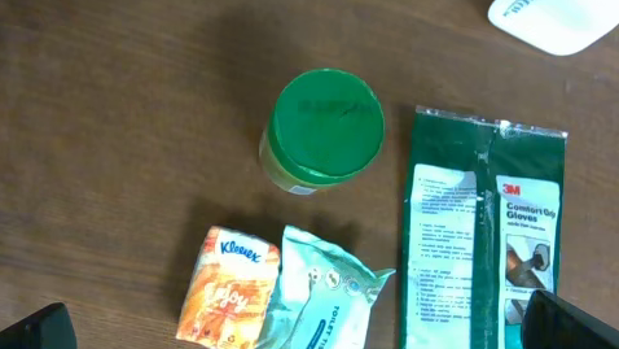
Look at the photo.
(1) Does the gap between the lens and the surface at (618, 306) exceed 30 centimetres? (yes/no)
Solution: Yes.
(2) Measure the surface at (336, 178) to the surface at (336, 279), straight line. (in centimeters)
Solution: About 7.5 centimetres.
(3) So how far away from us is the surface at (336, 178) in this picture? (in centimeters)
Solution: About 24.2 centimetres.
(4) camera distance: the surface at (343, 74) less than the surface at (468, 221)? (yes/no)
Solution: Yes.
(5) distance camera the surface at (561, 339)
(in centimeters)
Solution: About 7.7 centimetres.
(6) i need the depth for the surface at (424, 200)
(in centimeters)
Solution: About 33.3 centimetres.
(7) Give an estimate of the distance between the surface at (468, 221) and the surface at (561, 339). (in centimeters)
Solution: About 26.8 centimetres.
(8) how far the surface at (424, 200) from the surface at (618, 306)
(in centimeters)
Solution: About 19.3 centimetres.
